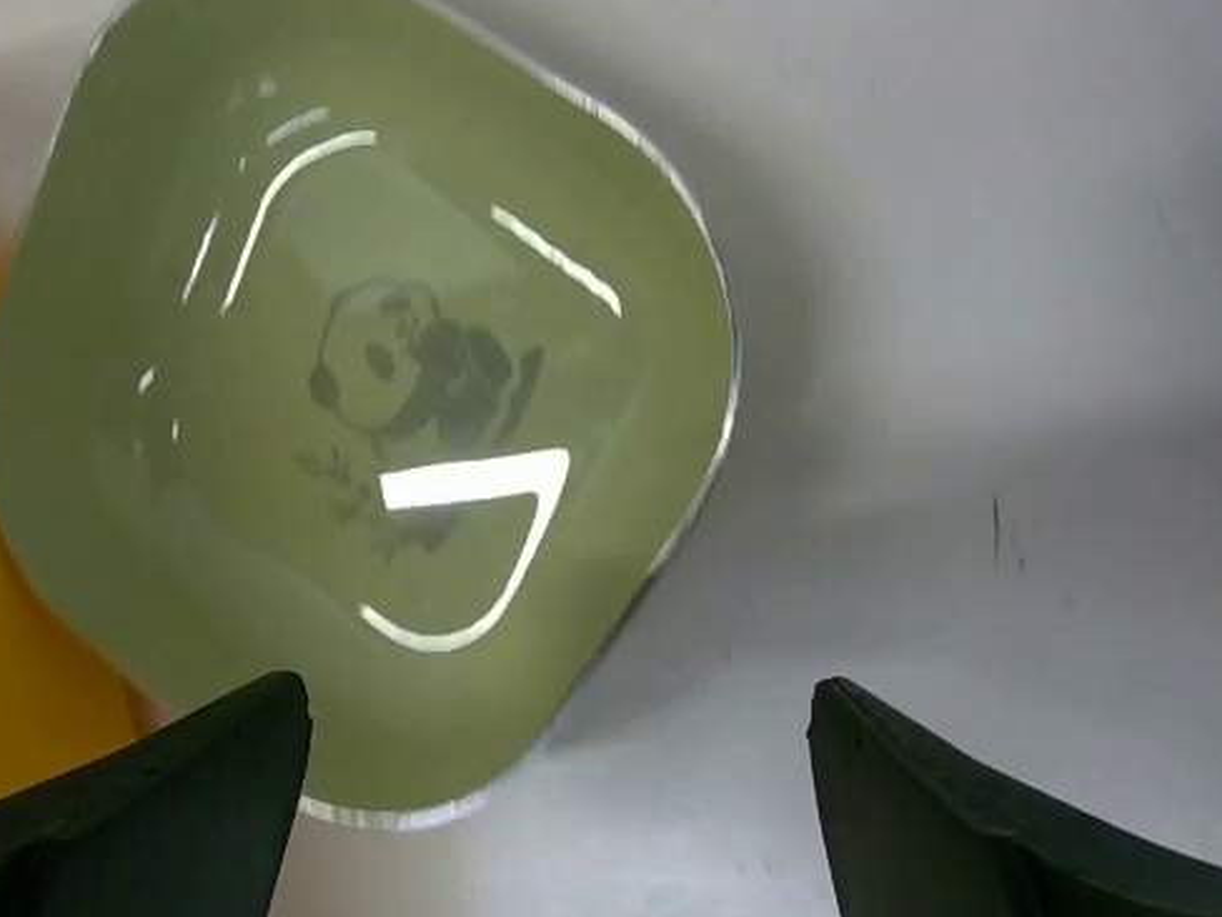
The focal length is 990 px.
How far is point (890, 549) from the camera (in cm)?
18.7
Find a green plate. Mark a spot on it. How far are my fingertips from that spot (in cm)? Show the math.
Where the fingertips would meet: pixel (554, 698), depth ≈ 14.9 cm
Green plate: pixel (361, 354), depth ≈ 21.3 cm
Forward = object depth − fingertip depth = 21.3 − 14.9 = 6.4 cm
Right of the fingertips ≈ -4.4 cm
Down from the fingertips ≈ -6.6 cm
Distance = √(forward² + right² + down²) = √(6.4² + (-4.4)² + (-6.6)²) = 10.2 cm
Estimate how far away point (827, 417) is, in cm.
18.6
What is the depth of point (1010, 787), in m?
0.097
